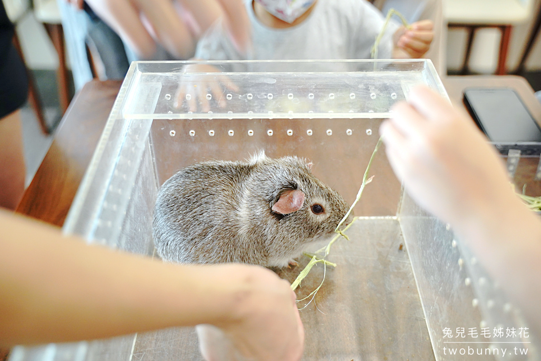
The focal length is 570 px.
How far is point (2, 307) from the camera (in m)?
0.32
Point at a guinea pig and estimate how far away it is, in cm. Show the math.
Pixel: (245, 211)
Opposite edges: (152, 220), (346, 203)
Size in the image = √((346 − 152)² + (220 − 203)²) = 195 px
True size ≈ 20.0 cm
Depth = focal length × true size / size in the image = 570 × 20.0 / 195 = 58.5 cm
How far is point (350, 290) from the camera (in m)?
0.59
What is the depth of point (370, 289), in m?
0.59
